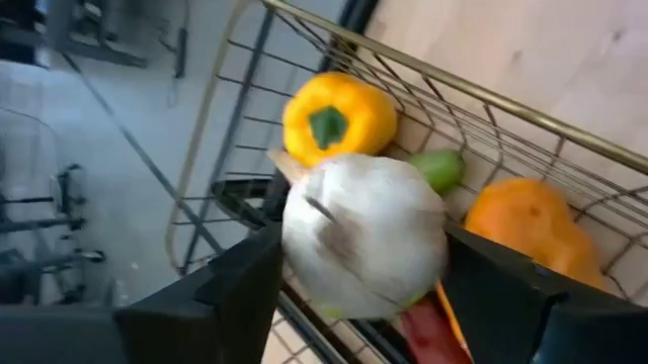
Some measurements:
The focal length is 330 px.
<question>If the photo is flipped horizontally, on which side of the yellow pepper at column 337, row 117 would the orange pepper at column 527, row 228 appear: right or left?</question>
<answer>left</answer>
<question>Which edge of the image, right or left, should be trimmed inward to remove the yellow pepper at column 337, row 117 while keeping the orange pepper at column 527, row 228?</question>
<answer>left</answer>
